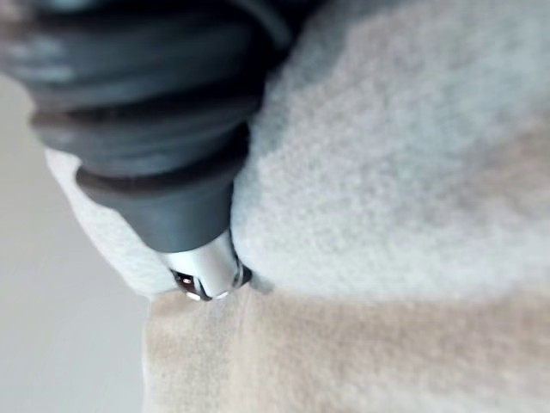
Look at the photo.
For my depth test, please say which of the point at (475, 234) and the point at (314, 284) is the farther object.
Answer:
the point at (314, 284)
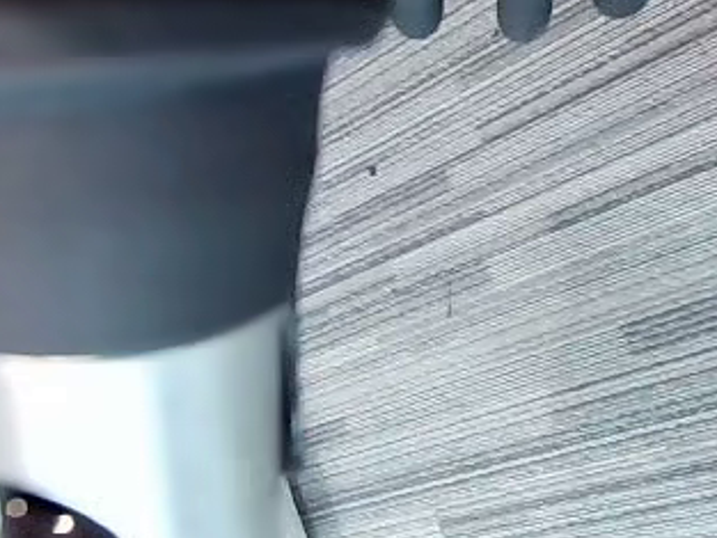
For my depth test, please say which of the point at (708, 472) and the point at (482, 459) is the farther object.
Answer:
the point at (482, 459)
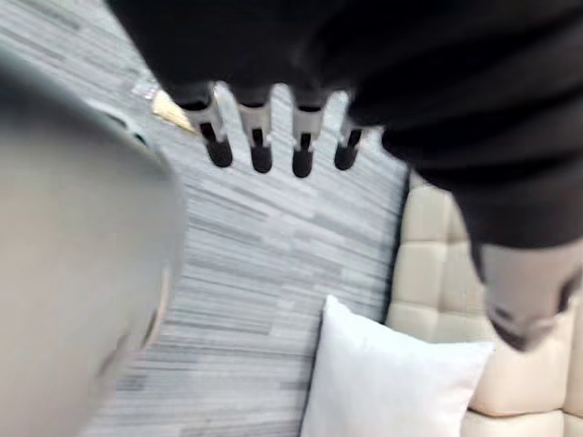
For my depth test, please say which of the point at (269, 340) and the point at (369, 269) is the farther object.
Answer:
the point at (369, 269)
